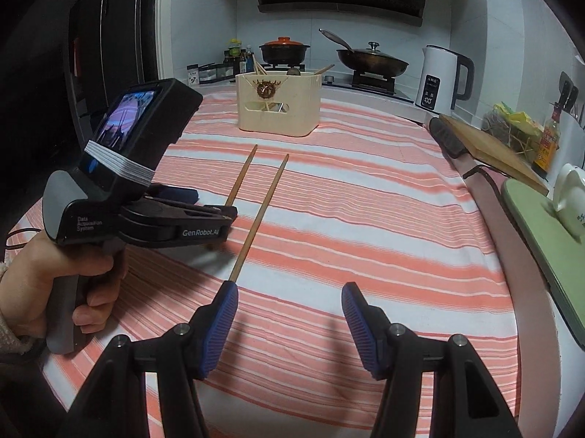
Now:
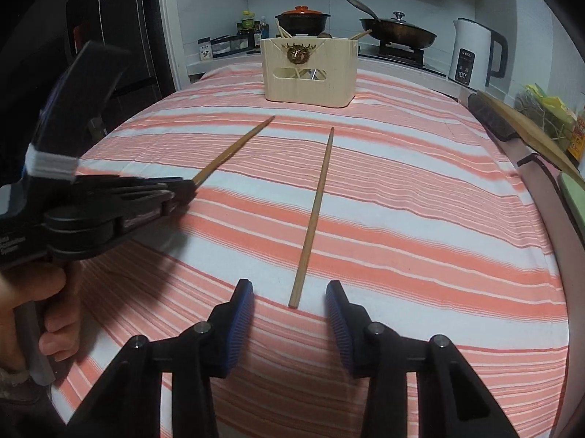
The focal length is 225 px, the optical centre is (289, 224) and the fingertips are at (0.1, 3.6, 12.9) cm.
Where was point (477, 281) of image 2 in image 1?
[398, 274]
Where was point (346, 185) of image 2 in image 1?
[288, 200]
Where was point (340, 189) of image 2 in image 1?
[282, 203]
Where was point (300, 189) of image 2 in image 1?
[251, 202]
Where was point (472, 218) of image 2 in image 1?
[401, 224]
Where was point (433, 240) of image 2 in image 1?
[355, 240]
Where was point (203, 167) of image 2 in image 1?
[180, 185]
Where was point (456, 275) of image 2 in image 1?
[373, 268]
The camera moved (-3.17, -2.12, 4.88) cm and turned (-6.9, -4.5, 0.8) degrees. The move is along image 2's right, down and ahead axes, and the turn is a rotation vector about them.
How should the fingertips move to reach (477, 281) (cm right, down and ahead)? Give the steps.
Same point in image 1: (398, 274)
Lens distortion: too large to triangulate
Depth by eye ≈ 11.4 cm
Right of the camera ≈ 13.4 cm
Down from the camera ≈ 4.1 cm
Offset = (right, down, depth) − fingertips = (13.4, 4.1, 11.4) − (0.1, 3.6, 12.9) = (13.3, 0.5, -1.5) cm
Is that point where the fingertips would close? no
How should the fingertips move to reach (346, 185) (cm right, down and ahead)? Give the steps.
Same point in image 1: (288, 200)
Lens distortion: small
With the camera's turn undone = (288, 200) rotated by (6.9, 4.5, -0.8) degrees = (305, 172)
Parallax in x = 305 − 346 = -41 px
Pixels from centre = 305 − 289 = 16 px
Depth = (focal length × move right − pixels from centre × move ahead) ÷ parallax = (225 × (-3.17) − 16 × 4.88) ÷ (-41) = (-713.25 − 78.08) ÷ (-41) = -791.33 ÷ (-41) = 19.3 cm
Right of the camera ≈ 5.1 cm
Down from the camera ≈ -3.5 cm
Offset = (right, down, depth) − fingertips = (5.1, -3.5, 19.3) − (0.1, 3.6, 12.9) = (5.0, -7.1, 6.4) cm
Is that point where the fingertips would close? no
